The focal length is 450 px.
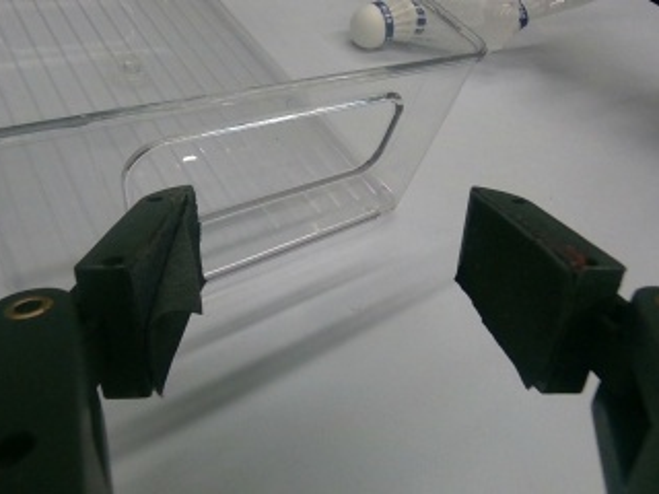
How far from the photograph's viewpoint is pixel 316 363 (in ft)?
0.50

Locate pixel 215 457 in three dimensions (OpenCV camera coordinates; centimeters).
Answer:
(-3.3, 6.1, 12.7)

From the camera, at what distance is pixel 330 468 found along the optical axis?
0.13m

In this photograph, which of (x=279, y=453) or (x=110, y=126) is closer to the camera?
(x=110, y=126)

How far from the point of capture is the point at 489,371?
16.9cm

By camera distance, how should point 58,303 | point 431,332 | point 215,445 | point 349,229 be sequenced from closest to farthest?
point 58,303 → point 215,445 → point 431,332 → point 349,229

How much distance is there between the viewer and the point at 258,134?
214 millimetres

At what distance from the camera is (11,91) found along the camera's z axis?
0.623 feet

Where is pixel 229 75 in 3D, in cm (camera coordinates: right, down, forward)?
(-5.4, -9.2, 23.7)

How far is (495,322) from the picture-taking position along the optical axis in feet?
0.32

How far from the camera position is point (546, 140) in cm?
28.1

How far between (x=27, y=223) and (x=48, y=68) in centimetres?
14.7

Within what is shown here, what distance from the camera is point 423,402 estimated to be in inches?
6.08

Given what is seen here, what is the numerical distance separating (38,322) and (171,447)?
0.08 metres

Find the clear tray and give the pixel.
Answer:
[285,114]

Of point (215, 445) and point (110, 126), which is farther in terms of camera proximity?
point (215, 445)

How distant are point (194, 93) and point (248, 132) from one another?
0.120 feet

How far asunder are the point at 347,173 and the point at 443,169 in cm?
5.8
